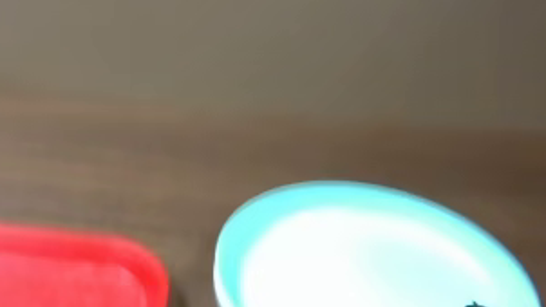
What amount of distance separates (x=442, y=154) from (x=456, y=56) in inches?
4.02

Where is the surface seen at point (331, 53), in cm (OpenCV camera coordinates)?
(5.7, -10.2, 60.9)

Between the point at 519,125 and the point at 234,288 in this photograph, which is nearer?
the point at 234,288

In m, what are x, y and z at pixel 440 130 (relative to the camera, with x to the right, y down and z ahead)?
(0.167, -0.024, 0.638)

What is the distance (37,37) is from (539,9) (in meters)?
0.500

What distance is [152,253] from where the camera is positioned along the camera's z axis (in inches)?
15.90

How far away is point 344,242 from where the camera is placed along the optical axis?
424 millimetres

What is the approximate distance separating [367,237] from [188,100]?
0.912 feet

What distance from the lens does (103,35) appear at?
59.4 cm

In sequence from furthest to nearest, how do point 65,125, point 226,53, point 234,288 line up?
1. point 226,53
2. point 65,125
3. point 234,288

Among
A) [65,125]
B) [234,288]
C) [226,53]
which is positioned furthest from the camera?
[226,53]

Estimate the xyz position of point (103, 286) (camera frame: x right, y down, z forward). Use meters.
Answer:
(-0.107, 0.085, 0.366)

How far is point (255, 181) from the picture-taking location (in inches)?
20.00

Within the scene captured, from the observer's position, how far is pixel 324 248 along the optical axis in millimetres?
417

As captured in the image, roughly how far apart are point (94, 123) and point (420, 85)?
1.094 ft

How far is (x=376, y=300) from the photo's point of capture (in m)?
0.383

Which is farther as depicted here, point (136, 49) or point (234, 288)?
point (136, 49)

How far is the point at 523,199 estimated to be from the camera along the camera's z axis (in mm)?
529

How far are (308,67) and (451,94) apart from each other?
14.7 cm

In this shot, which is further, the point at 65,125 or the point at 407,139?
the point at 407,139

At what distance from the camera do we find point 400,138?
61.0cm

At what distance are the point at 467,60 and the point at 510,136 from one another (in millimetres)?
91

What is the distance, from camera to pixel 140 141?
1.803 ft
